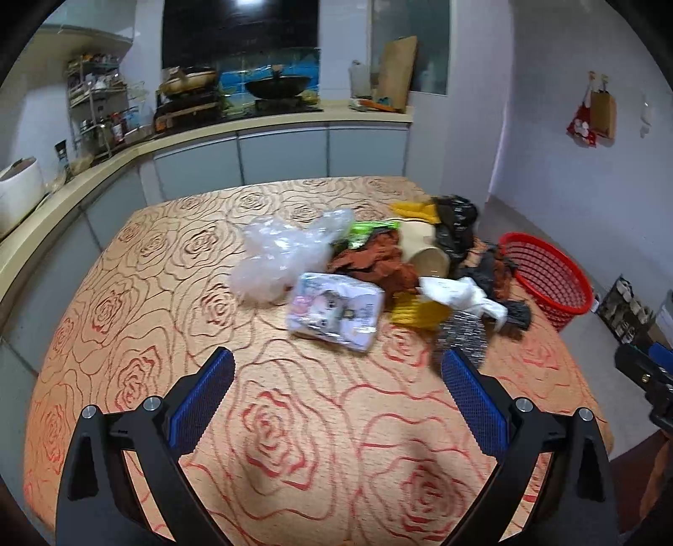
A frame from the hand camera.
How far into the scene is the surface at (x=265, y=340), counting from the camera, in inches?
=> 8.8 inches
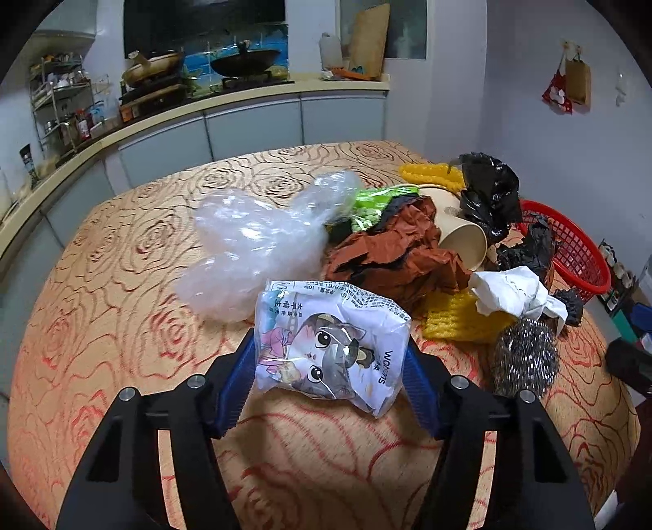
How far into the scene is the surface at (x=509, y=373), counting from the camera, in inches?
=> 3.7 inches
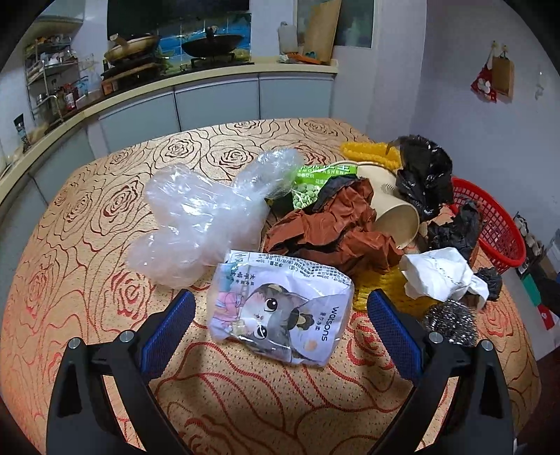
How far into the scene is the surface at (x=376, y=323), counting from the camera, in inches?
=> 3.8 inches
